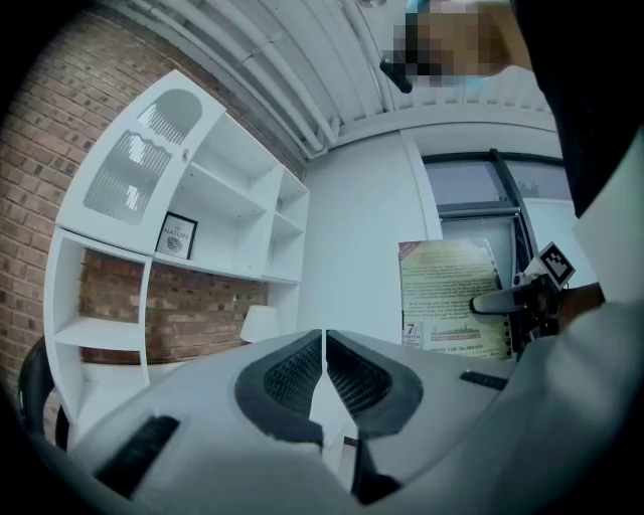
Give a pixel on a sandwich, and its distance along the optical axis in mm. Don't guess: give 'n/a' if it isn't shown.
n/a
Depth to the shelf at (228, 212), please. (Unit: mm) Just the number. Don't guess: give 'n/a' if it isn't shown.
684
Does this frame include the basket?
No
